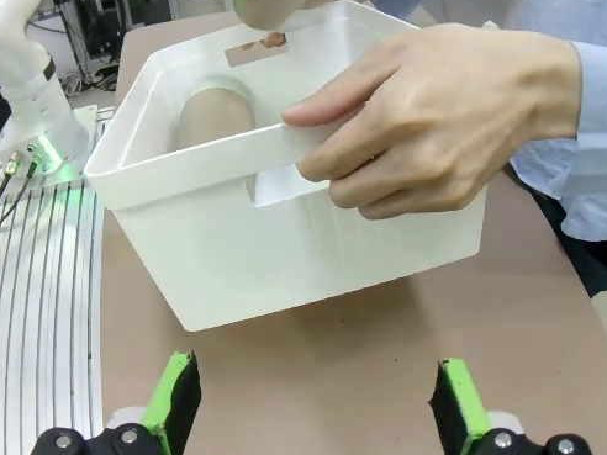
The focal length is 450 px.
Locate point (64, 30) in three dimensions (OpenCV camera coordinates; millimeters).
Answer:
(-1351, -1132, 2089)

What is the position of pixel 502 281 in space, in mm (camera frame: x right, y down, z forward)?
(249, 67, 511)

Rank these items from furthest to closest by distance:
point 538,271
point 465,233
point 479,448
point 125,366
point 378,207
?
point 538,271 > point 125,366 > point 465,233 > point 378,207 > point 479,448

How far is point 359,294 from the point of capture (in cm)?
50.5

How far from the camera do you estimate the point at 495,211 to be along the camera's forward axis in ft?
1.893

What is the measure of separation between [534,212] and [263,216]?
464 mm

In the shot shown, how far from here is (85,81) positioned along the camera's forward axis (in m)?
2.245

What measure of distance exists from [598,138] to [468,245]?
0.150 metres

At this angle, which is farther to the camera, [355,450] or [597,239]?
[597,239]

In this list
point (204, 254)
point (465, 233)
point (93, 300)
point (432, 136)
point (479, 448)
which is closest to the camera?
point (479, 448)

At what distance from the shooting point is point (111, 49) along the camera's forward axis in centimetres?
236.1

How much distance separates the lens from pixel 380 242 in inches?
12.42

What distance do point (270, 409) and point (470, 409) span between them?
0.365 metres

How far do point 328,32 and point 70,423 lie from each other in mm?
636

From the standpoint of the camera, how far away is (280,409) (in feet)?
1.397

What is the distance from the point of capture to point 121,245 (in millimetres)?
545

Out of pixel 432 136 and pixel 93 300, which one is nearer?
pixel 432 136

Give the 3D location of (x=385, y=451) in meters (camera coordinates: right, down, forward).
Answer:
(0.084, 0.224, 0.398)

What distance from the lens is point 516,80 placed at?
7.41 inches

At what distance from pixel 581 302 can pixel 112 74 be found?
2.516 m

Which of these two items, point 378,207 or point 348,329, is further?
point 348,329

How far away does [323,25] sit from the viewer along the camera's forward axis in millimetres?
485

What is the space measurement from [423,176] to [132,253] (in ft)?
1.457
